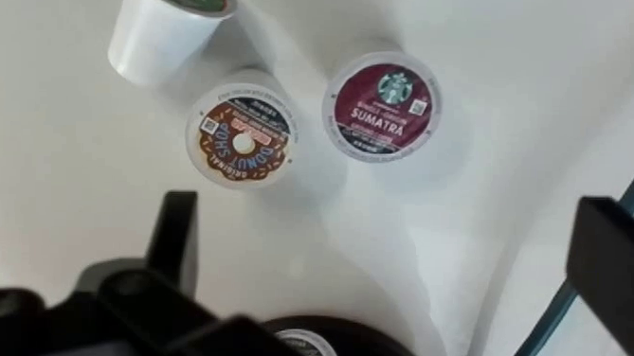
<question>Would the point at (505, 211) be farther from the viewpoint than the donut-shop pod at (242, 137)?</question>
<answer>Yep.</answer>
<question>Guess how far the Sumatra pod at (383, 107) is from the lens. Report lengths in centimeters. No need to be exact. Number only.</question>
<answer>30</answer>
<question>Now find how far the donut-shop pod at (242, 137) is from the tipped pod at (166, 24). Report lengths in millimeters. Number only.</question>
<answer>58</answer>
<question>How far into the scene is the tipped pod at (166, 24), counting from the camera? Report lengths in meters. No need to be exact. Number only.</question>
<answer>0.27</answer>
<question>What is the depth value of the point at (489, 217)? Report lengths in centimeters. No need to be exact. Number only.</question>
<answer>37</answer>
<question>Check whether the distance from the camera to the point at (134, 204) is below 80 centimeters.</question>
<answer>Yep.</answer>
